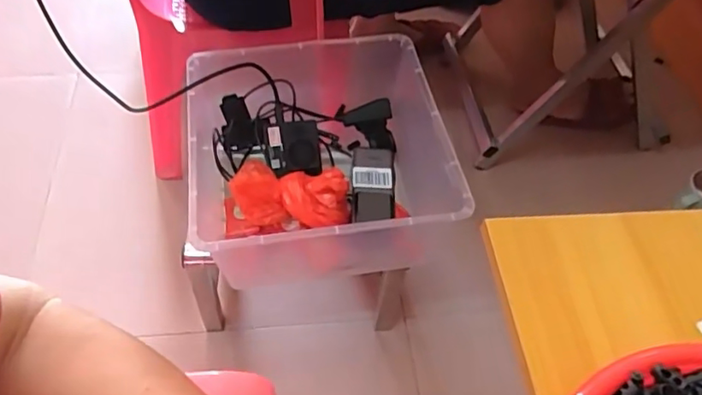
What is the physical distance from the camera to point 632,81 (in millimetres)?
1162

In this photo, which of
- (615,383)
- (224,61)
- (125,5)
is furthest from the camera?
(125,5)

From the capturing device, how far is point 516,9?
1217mm

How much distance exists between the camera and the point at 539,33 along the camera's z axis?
47.12 inches

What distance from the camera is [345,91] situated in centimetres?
82.7

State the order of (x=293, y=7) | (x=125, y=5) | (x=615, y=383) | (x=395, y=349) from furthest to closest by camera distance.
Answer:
1. (x=125, y=5)
2. (x=395, y=349)
3. (x=293, y=7)
4. (x=615, y=383)

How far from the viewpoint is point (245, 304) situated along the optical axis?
88.4cm

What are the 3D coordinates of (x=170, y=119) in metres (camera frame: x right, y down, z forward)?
(-0.304, -0.133, 0.951)

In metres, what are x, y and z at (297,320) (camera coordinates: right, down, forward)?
(-0.085, 0.188, 0.915)

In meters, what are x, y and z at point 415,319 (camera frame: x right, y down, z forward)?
(0.099, 0.188, 0.935)

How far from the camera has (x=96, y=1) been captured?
1.184 meters

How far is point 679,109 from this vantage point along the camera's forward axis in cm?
117.3

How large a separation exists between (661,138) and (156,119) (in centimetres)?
95.3

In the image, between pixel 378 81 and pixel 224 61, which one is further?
pixel 378 81

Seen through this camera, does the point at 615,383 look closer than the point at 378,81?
Yes

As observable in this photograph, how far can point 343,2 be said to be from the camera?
0.818 m

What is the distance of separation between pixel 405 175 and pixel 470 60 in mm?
492

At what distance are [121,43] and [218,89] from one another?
23.23 inches

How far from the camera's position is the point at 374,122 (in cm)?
83.8

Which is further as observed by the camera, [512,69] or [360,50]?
[512,69]

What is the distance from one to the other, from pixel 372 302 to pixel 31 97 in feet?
2.881

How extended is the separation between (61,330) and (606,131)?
1137 millimetres

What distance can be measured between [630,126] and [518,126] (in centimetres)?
28.9
